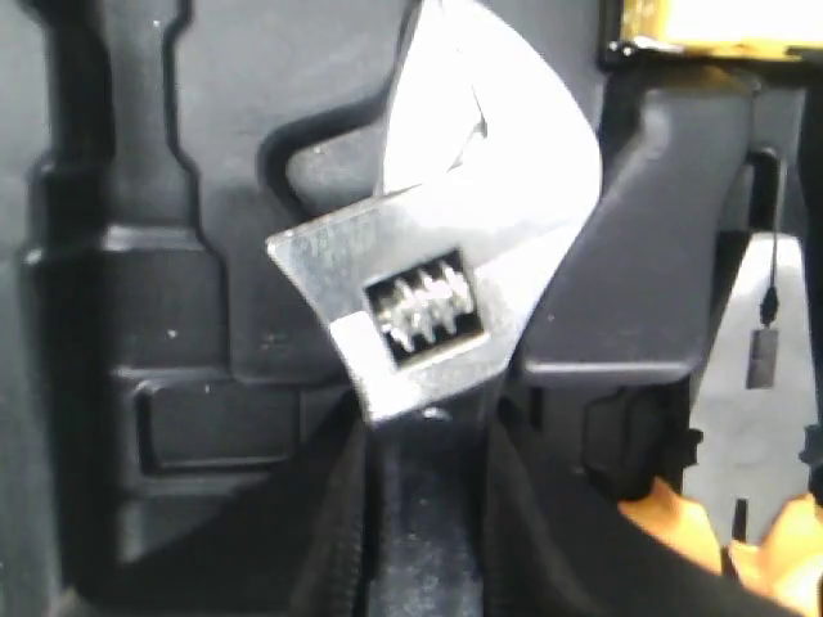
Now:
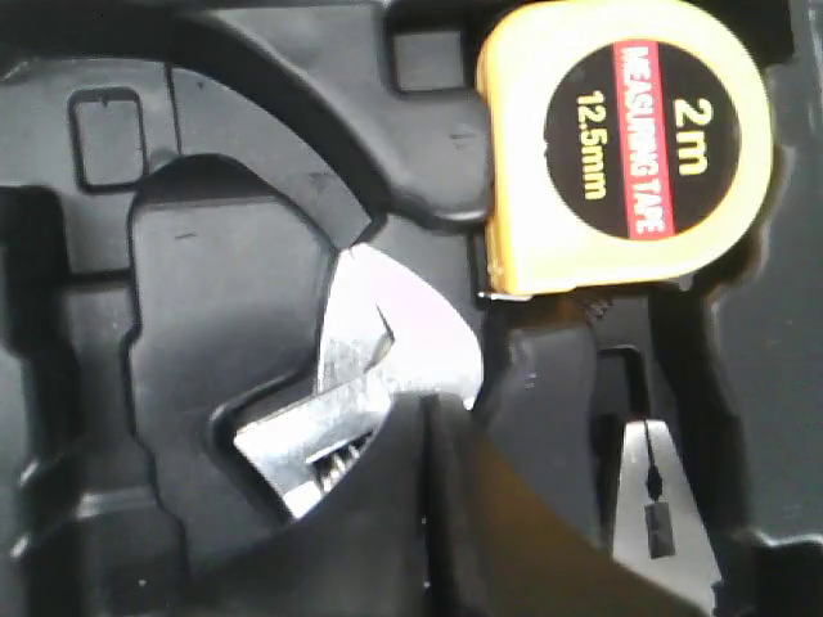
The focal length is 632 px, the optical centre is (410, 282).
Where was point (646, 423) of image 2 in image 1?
[775, 236]
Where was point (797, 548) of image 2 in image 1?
out of view
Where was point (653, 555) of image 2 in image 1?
[748, 385]
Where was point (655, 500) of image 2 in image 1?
[765, 326]
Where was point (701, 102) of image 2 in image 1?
out of view
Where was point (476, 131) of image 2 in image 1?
out of view
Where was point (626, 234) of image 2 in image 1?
out of view
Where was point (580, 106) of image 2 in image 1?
out of view
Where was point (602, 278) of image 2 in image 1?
[780, 28]
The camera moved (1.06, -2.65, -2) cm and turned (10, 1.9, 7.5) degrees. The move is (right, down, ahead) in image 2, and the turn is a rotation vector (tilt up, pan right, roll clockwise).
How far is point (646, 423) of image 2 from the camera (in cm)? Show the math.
Same point in image 1: (775, 236)
Lens distortion: small
Without the rotation = (775, 236) rotated by (-10, -1.9, -7.5) degrees = (745, 301)
Parallax in y = 301 - 423 = -122 px
Pixels from centre = 301 - 282 = 19 px
Depth = (focal length · move down - pixels from centre · move ahead) / parallax = (632 · (-2.65) - 19 · (-2)) / (-122) = (-1674.8 - (-38)) / (-122) = -1636.8 / (-122) = 13.4 cm
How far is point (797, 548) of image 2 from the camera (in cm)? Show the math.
Same point in image 1: out of view, so can't triangulate
Depth by eye ≈ 13.2 cm
